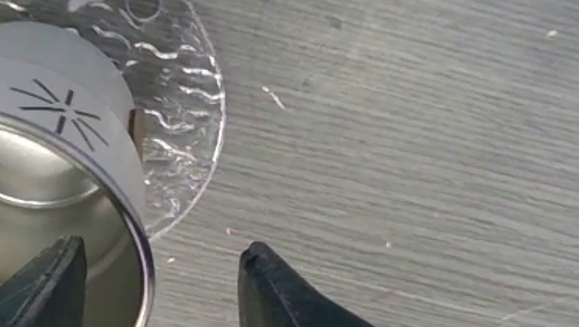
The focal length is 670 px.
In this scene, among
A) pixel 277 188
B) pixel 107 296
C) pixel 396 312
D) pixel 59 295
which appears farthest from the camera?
pixel 396 312

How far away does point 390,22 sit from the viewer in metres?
0.208

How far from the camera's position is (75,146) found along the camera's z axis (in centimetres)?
12.0

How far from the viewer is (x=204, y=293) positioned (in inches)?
9.68

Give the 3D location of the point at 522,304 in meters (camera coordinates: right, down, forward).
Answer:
(0.084, 0.053, 0.266)

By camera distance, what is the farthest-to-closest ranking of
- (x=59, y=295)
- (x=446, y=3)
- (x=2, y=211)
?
(x=446, y=3)
(x=2, y=211)
(x=59, y=295)

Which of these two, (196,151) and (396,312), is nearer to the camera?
(196,151)

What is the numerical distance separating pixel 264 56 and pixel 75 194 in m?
0.071

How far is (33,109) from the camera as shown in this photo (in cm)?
12.3

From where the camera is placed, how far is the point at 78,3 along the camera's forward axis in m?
0.191

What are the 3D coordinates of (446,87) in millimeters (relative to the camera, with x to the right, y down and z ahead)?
(47, -24, 221)

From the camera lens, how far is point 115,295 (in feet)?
0.481

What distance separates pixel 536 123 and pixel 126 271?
0.145 metres

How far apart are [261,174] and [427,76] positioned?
0.197 ft

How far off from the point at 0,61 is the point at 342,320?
9.5 cm

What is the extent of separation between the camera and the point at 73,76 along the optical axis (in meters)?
0.154

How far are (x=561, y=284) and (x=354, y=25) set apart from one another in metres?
0.129

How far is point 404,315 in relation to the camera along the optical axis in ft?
0.858

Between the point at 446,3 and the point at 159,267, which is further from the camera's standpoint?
the point at 159,267

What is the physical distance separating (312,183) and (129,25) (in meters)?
0.080

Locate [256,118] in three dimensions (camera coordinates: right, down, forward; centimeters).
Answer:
(-1.1, -1.4, 21.6)

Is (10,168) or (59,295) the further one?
(10,168)

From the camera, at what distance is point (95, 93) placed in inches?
6.09
